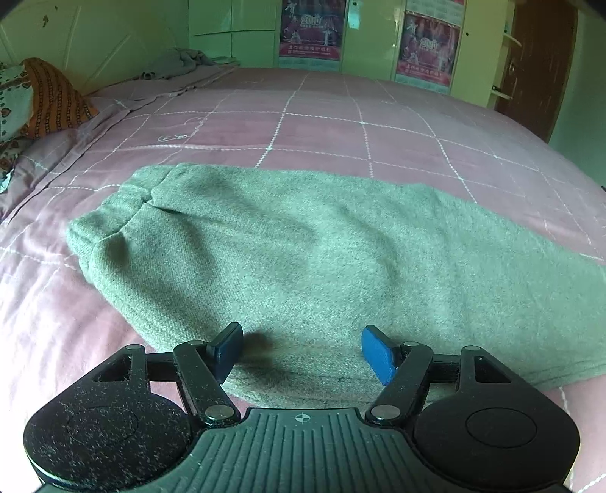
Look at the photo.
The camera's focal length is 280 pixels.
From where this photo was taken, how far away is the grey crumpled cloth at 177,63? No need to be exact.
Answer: About 85 cm
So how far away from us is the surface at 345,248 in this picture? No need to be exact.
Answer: About 22 cm
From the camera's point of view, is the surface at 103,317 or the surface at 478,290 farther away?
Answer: The surface at 478,290
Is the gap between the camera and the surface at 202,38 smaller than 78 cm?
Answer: Nope
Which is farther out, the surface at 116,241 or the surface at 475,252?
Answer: The surface at 475,252
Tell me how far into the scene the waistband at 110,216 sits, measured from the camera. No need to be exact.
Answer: About 19 cm
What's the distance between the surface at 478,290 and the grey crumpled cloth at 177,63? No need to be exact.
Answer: About 124 cm
